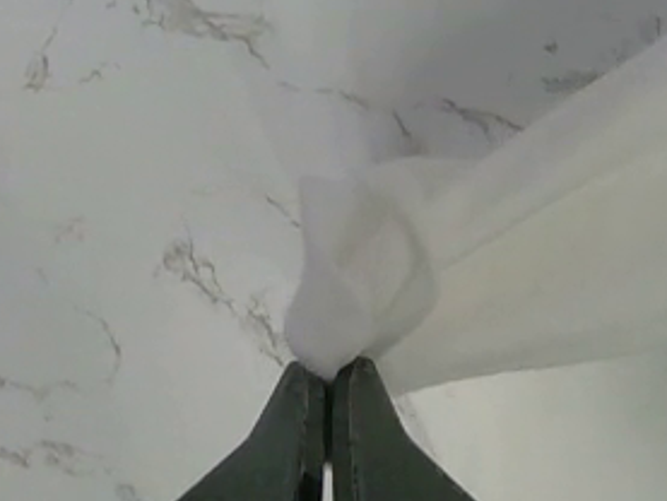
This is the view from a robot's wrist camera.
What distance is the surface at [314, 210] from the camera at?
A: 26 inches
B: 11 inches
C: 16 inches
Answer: B: 11 inches
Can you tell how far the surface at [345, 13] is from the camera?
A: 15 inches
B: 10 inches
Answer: B: 10 inches
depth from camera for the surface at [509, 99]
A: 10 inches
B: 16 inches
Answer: A: 10 inches
